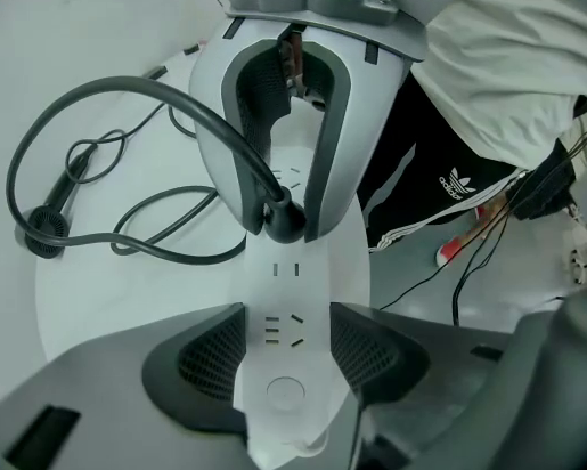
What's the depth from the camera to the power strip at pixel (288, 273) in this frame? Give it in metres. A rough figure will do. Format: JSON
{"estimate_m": 0.09}
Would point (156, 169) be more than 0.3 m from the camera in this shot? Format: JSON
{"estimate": false}
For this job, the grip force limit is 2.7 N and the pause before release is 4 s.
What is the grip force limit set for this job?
The grip force limit is 2.7 N.
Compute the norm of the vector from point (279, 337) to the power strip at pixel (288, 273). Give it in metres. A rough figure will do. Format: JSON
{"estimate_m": 0.03}
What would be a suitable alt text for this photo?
A robot gripper holds a black cable above a white power strip on a white table while a person stands nearby.
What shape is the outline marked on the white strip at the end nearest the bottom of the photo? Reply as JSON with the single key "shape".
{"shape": "circle"}
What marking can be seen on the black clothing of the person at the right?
It has a white Adidas logo with the brand name below it.
